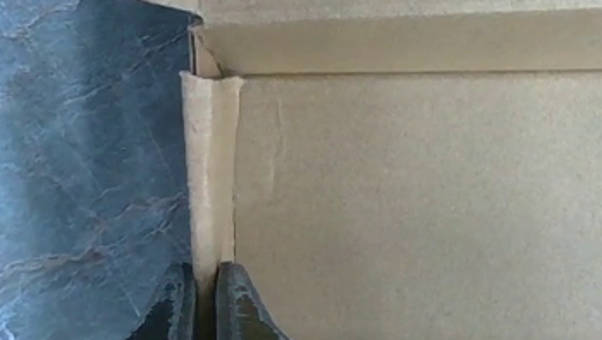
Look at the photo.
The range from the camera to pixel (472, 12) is 13.3 centimeters.
